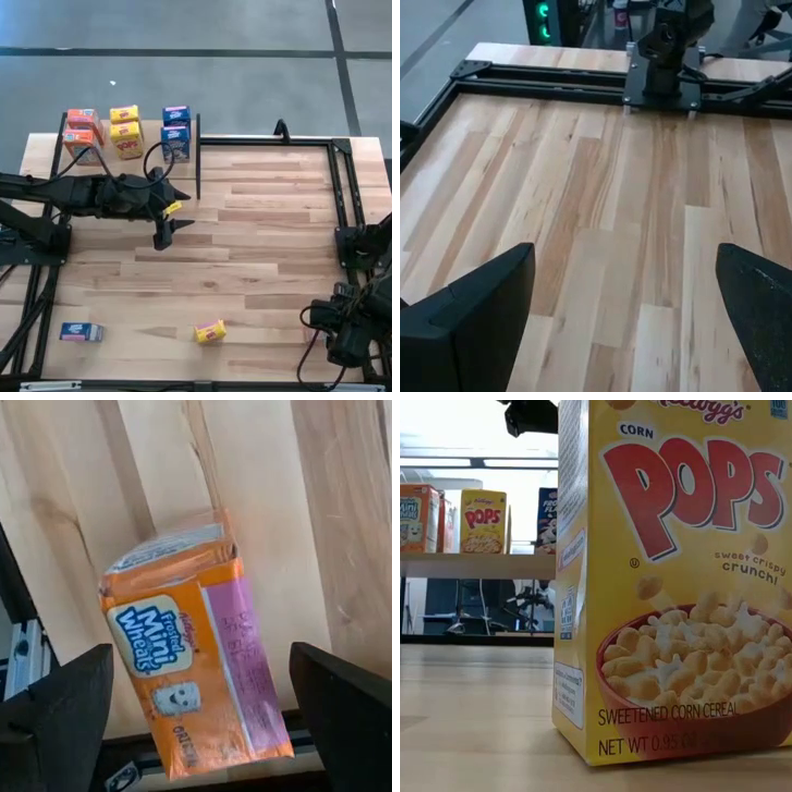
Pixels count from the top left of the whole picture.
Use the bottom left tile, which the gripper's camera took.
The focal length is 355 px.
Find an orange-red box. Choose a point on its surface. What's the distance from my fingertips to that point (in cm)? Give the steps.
Where the fingertips would meet: at (207, 656), depth ≈ 10.9 cm
Orange-red box: at (193, 661), depth ≈ 9.8 cm
Forward = object depth − fingertip depth = 9.8 − 10.9 = -1.1 cm
Right of the fingertips ≈ -0.5 cm
Down from the fingertips ≈ 0.0 cm
Total distance = √(forward² + right² + down²) = √((-1.1)² + (-0.5)² + 0.0²) = 1.2 cm
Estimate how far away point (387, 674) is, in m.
0.224
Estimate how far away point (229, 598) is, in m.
0.092
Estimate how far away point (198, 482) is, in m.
0.201
